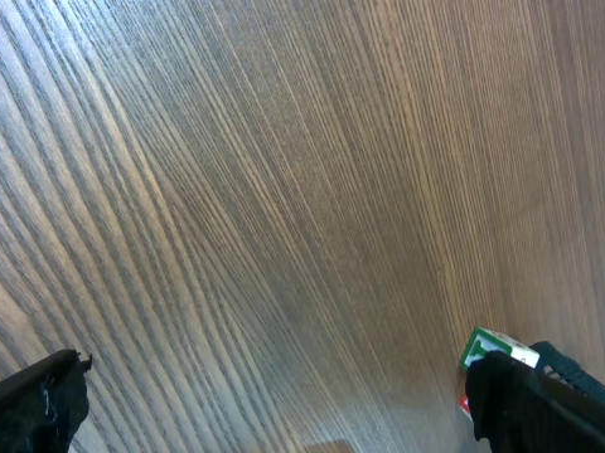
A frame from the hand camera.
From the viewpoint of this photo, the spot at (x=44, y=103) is 14.6 cm away.
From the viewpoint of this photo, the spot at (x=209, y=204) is 18.2 cm away.
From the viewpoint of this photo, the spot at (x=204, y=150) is 17.5 cm away.
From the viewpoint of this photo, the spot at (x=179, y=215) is 17.7 cm away.
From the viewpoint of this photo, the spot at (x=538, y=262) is 29.6 cm away.
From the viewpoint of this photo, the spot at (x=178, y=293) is 18.5 cm away.
